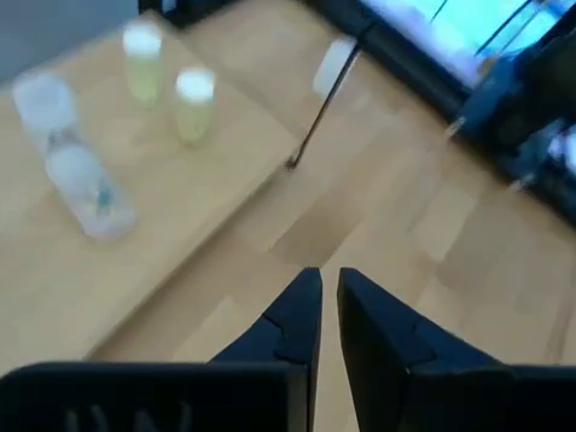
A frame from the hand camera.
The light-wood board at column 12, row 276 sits 0.249 meters from the camera.
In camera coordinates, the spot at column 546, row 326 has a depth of 0.412 meters.
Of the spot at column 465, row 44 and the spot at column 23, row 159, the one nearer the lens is the spot at column 23, row 159.
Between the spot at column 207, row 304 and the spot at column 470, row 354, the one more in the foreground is the spot at column 470, row 354.
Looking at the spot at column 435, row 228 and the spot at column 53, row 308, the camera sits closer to the spot at column 53, row 308.
